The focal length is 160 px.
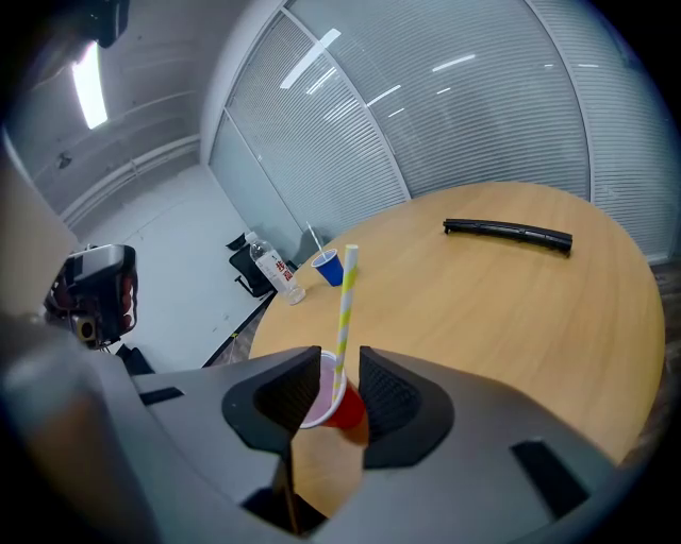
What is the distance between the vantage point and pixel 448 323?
7.22 inches

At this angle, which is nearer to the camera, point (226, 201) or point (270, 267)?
point (270, 267)

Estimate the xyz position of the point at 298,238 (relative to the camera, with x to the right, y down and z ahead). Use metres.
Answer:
(-0.490, -0.344, 1.778)

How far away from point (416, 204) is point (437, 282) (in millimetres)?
562

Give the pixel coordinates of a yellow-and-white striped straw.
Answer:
(345, 307)

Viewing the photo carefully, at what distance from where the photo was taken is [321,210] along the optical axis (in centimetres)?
135.1

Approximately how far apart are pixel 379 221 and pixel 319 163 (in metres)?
0.728

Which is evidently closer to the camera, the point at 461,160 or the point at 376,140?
the point at 461,160

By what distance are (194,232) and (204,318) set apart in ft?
4.231

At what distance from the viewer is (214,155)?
1573 millimetres

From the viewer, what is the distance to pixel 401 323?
22.6cm

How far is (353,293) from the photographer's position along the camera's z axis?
352mm

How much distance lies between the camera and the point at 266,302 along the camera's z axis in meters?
2.547

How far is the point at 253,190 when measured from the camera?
1.637 m

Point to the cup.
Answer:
[337,409]

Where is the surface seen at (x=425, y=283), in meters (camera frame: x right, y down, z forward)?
(0.149, 0.026, 0.267)

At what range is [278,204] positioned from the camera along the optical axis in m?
1.584

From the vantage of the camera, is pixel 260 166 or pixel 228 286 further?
pixel 228 286

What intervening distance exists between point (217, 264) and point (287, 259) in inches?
43.98
